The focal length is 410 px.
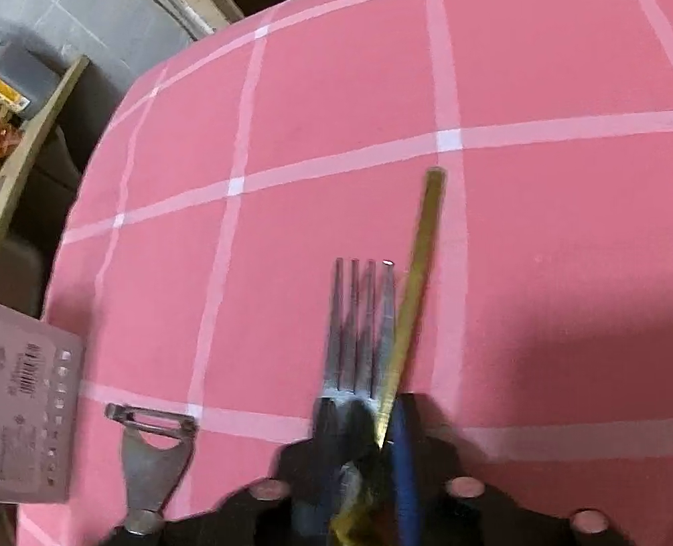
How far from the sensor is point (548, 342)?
0.10 m

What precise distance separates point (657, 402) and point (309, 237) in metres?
0.12

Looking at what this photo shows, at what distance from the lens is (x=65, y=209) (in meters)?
0.68

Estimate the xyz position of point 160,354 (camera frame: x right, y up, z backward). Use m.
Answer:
(-0.075, -0.033, -0.162)

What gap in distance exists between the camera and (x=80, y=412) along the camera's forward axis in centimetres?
17.3

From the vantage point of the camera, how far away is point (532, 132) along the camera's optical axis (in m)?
0.12

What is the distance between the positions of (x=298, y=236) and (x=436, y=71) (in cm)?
8.3

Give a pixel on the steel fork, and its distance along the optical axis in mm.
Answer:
[359,336], 123 mm

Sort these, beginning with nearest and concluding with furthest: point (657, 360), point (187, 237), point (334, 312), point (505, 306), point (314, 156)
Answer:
1. point (657, 360)
2. point (505, 306)
3. point (334, 312)
4. point (314, 156)
5. point (187, 237)

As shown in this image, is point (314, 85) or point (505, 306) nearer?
point (505, 306)

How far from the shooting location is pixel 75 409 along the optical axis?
17.1 centimetres

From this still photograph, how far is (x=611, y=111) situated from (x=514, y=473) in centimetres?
11.5

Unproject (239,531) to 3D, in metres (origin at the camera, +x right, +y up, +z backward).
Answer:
(-0.019, -0.048, -0.066)

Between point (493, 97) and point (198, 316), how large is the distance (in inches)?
5.43

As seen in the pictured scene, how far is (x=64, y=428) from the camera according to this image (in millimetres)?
161

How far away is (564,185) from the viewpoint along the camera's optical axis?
108 millimetres

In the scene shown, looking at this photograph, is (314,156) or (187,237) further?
(187,237)

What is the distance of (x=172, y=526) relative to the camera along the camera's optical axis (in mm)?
70
